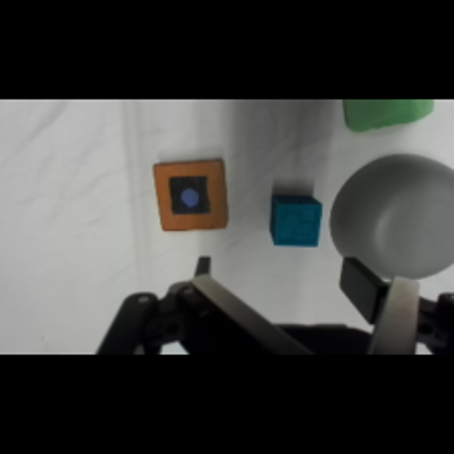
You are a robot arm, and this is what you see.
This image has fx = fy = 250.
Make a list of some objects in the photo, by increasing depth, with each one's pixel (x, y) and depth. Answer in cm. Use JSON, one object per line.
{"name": "green object", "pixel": [361, 114], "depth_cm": 28.7}
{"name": "gray bowl", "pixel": [396, 215], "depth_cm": 30.0}
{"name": "teal cube", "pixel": [294, 219], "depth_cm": 30.1}
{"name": "orange square block", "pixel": [191, 195], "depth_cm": 31.5}

